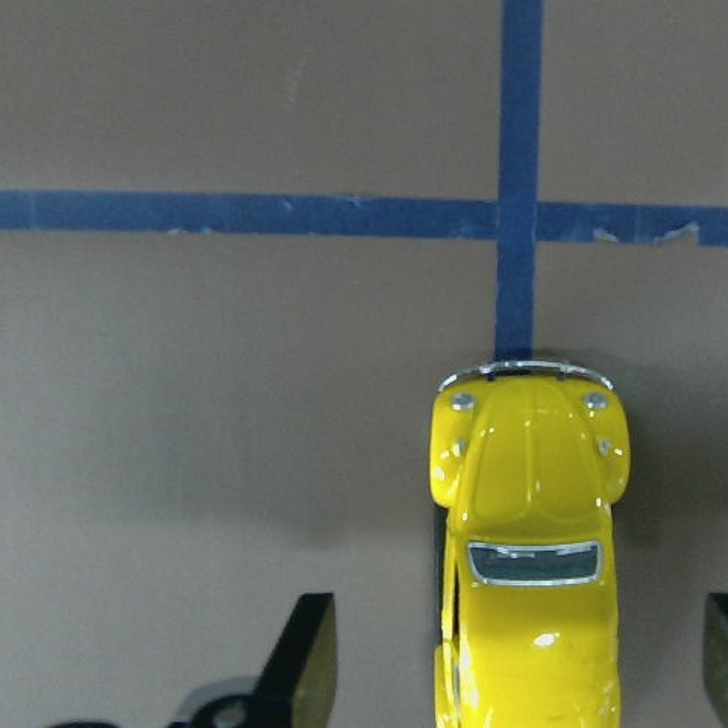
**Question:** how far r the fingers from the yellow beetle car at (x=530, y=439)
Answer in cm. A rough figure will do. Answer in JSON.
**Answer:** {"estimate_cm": 4}

